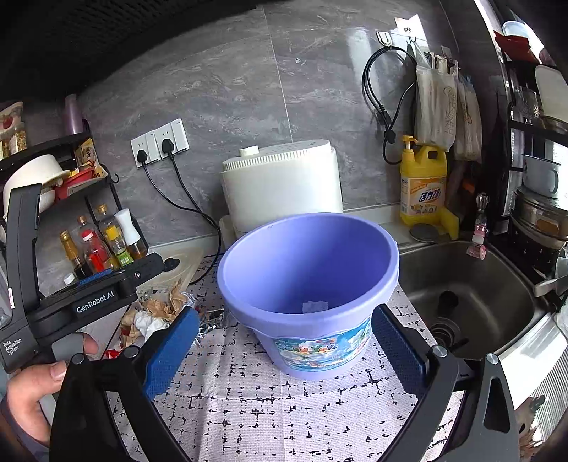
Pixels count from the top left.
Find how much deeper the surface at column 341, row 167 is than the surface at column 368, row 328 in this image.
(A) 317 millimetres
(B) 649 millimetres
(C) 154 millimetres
(A)
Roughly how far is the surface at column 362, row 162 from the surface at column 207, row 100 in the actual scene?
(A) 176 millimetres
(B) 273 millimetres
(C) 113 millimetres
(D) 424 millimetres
(D)
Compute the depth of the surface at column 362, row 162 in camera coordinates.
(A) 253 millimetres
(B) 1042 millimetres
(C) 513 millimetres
(C)
